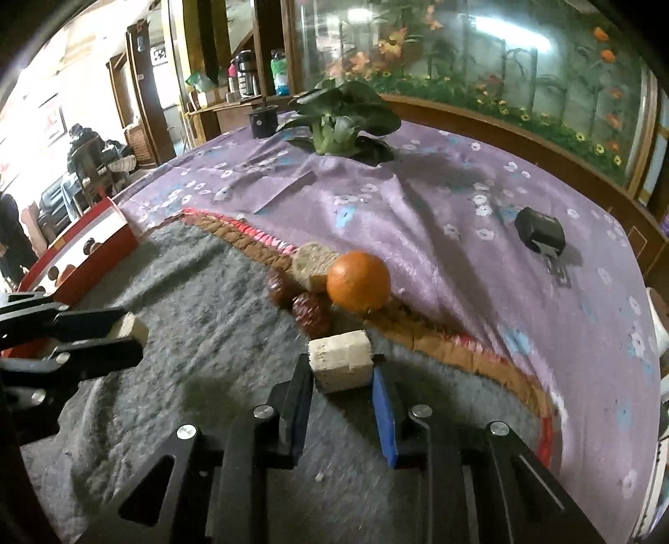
* **width of the orange at (358, 278):** 34 millimeters
* **the pale block at (340, 359) width across:** 27 millimeters
* **depth reading for the orange at (358, 278):** 129 millimeters
